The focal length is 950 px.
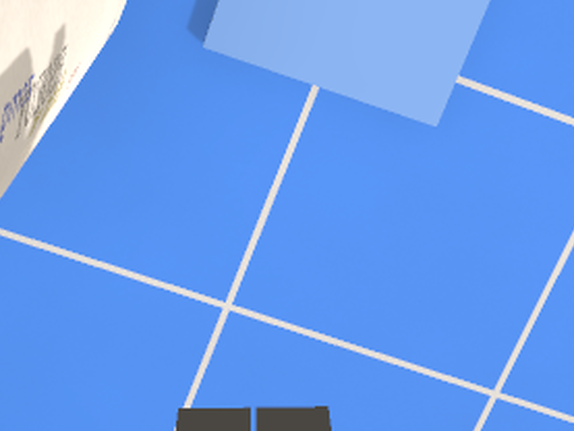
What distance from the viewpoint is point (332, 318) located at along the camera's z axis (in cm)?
19.6

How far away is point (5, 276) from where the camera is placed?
19.0cm

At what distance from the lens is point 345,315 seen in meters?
0.196

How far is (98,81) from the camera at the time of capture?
6.91 inches

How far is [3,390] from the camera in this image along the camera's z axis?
20.0cm

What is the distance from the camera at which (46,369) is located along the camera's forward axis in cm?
19.8

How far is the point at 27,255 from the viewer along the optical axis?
188 millimetres

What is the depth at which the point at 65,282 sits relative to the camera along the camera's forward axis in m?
0.191

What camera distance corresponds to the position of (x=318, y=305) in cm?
19.5

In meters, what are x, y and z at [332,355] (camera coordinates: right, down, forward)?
(0.009, 0.028, 0.200)

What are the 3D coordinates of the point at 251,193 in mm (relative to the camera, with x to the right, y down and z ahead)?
(-7, -4, 185)
